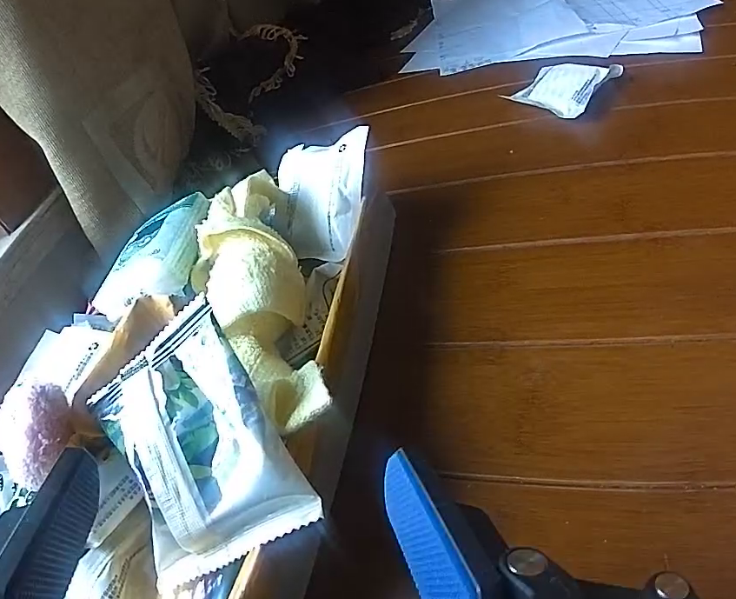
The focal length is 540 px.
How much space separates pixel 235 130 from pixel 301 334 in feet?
1.126

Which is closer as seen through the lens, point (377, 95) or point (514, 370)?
point (514, 370)

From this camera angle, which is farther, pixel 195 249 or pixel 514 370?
pixel 195 249

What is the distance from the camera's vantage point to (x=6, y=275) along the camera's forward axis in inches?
14.04

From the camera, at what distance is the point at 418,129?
15.93 inches

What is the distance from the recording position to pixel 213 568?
154 millimetres

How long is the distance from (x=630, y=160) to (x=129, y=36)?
400 millimetres

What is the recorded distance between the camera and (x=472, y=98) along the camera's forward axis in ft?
1.328

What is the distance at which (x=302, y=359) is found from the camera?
0.228 m

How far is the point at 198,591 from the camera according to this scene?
0.508ft

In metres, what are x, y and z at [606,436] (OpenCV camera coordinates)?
(0.095, 0.051, 0.188)

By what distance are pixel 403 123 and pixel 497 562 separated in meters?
0.386

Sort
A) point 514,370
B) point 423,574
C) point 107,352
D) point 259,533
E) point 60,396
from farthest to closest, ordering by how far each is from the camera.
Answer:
point 514,370
point 107,352
point 60,396
point 259,533
point 423,574

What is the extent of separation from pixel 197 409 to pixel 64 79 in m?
0.312

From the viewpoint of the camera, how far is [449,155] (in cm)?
35.9

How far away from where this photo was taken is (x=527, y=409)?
0.211 metres

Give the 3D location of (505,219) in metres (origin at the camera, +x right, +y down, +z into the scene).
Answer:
(0.079, -0.044, 0.294)

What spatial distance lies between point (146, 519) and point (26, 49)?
0.342 meters

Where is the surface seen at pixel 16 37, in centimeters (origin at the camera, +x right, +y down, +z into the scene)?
(-24.5, -20.0, 29.6)

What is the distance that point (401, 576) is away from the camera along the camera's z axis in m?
0.180

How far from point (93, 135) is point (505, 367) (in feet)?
1.121

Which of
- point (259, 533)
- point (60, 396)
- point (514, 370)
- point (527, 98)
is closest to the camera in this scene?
point (259, 533)

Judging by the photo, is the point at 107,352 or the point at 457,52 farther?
the point at 457,52
